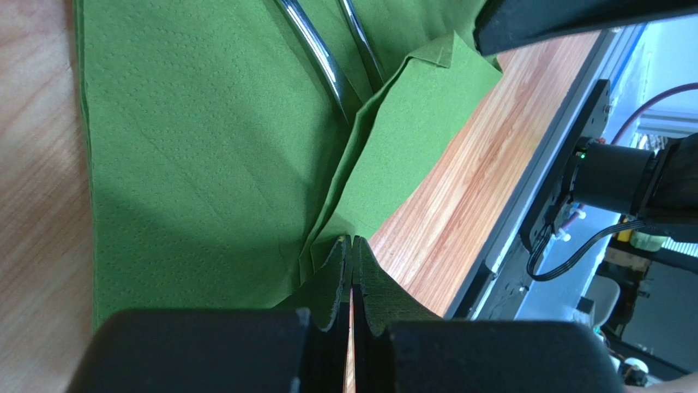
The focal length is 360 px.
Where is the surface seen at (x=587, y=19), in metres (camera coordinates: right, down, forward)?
(0.086, -0.066, 0.129)

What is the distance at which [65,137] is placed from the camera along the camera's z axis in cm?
7.9

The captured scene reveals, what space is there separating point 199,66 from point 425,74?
83 mm

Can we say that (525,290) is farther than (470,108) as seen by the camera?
Yes

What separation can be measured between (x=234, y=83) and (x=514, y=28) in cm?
10.9

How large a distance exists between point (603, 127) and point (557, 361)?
18.73 inches

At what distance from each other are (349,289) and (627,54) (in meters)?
0.503

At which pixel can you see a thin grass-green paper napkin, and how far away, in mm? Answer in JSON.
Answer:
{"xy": [205, 164], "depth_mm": 100}

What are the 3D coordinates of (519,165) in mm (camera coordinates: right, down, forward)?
(134, -28, 284)

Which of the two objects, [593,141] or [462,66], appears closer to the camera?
[462,66]

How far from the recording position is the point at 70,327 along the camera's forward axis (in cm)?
9.1

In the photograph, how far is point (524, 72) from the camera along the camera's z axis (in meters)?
0.242

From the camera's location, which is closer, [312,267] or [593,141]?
[312,267]

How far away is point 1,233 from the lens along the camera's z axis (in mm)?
77

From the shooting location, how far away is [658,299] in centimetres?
378.6

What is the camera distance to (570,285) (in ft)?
1.906

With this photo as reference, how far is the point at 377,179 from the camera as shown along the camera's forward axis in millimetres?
147

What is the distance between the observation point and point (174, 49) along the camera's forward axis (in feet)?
0.285
